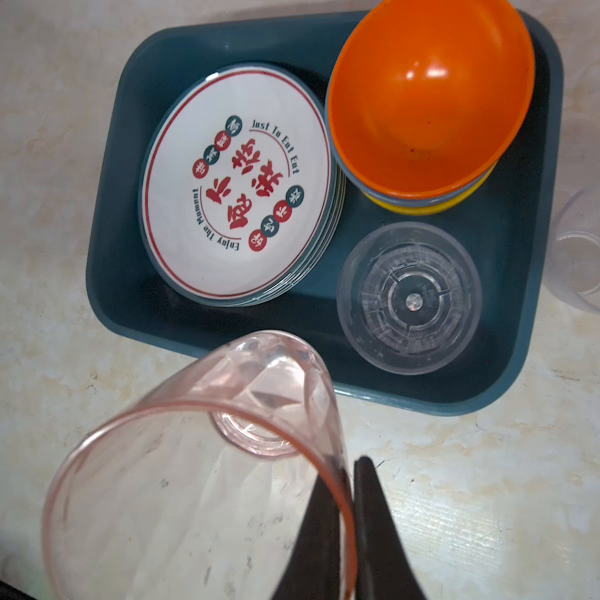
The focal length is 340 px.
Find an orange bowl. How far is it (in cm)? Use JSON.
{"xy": [431, 80], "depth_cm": 21.1}
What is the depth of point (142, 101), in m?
0.31
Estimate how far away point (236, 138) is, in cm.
31.3
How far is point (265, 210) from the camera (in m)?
0.30
